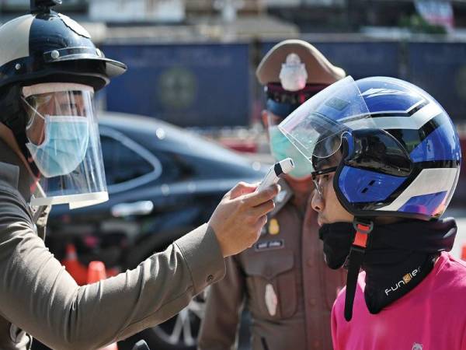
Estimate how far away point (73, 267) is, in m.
5.727
